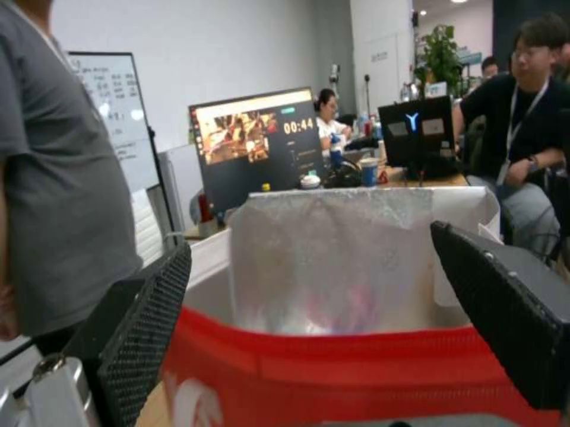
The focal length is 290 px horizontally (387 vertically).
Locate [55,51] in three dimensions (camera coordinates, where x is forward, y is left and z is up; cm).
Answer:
(75.6, 60.5, 32.7)

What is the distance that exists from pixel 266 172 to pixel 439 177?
2.611 feet

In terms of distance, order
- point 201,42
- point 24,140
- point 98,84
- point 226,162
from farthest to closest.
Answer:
point 201,42 > point 98,84 > point 226,162 > point 24,140

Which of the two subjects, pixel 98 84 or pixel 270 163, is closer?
pixel 270 163

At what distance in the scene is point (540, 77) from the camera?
1331mm

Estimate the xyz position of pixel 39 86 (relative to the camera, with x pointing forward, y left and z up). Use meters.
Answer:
(0.690, 0.591, 0.235)

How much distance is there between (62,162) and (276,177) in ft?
2.710

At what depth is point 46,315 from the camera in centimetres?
70.6

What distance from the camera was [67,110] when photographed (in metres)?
0.740

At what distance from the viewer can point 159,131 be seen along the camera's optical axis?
2.722 meters

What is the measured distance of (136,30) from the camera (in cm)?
252.7

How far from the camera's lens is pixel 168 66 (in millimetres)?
2786

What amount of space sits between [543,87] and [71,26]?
9.729 feet

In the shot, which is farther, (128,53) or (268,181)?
(128,53)

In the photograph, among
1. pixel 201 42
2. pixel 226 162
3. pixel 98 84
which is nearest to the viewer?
pixel 226 162

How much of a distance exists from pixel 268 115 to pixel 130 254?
0.753 m

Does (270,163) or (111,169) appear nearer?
(111,169)

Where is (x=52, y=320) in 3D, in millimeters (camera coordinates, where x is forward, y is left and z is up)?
(706, 572, -194)

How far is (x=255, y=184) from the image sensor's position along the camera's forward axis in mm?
1316

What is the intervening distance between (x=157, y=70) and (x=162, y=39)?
0.795 ft

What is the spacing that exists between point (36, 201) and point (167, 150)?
202.9cm

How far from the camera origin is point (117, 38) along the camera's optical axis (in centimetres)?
239.3

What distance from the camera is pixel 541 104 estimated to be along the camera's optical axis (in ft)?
4.452
